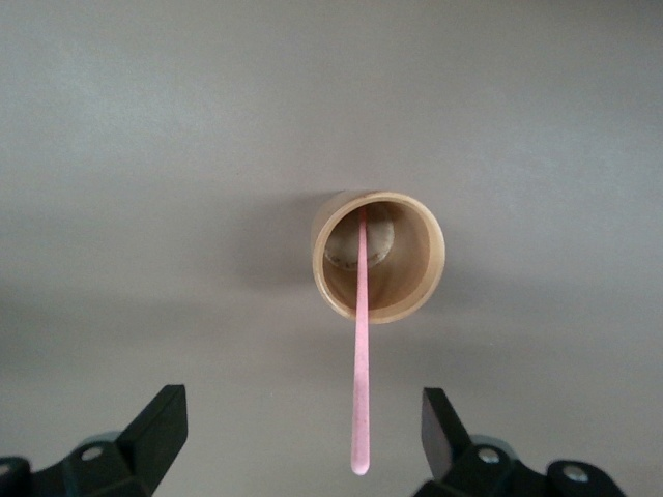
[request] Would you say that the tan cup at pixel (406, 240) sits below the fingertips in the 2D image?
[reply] no
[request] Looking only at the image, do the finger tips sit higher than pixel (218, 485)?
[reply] yes
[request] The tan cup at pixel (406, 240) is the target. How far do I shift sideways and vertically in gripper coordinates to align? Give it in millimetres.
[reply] 69 right, 49 up
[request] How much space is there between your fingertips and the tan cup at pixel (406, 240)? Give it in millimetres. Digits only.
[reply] 180
